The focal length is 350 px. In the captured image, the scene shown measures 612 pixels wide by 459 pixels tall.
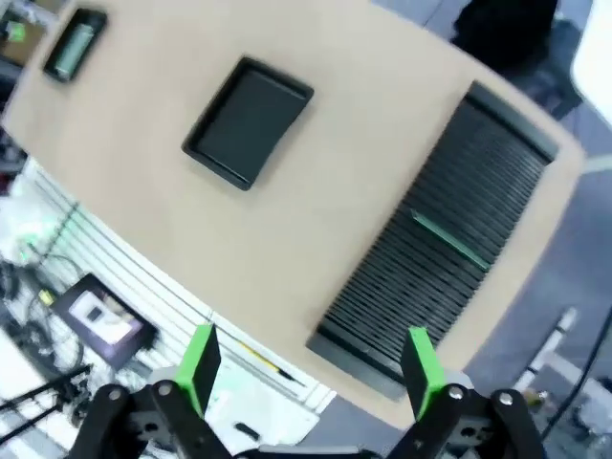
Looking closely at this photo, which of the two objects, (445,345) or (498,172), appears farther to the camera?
(445,345)

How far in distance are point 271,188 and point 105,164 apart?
0.336m

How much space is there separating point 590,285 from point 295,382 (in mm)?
1582

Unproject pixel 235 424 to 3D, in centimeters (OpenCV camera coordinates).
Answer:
(-12.5, 33.4, 54.3)

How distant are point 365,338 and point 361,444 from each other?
1287 millimetres

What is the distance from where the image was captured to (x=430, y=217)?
0.485 metres

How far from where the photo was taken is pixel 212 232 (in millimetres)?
548

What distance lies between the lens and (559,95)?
1.002 metres

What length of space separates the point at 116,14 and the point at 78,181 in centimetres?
38.1

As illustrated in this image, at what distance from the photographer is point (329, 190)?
52.3 centimetres

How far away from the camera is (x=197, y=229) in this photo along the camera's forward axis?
0.551 meters

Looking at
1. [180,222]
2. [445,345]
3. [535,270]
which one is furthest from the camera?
[535,270]

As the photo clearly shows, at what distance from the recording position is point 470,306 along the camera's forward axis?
503 millimetres

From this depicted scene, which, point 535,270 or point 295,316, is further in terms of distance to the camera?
point 535,270

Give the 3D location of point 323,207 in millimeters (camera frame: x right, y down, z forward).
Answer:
(28, -46, 526)

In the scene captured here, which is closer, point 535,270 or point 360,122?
point 360,122

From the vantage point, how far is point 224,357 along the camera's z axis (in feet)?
2.248

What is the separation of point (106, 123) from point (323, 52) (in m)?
0.431

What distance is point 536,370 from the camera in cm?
130.2

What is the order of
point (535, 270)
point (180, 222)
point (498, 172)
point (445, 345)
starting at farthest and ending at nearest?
point (535, 270)
point (180, 222)
point (445, 345)
point (498, 172)

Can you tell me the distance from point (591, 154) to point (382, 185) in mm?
1531

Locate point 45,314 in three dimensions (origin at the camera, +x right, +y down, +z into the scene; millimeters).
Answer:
(-733, 214, 750)

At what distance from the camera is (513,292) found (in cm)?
49.1
